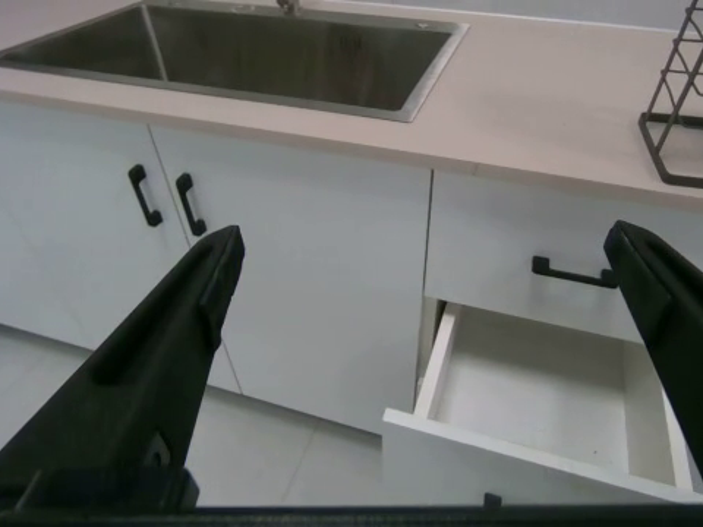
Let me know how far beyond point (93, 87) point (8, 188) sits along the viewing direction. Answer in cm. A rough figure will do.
~16 cm
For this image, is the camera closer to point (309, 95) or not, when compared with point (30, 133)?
no
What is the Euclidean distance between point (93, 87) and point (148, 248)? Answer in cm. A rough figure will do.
~25 cm
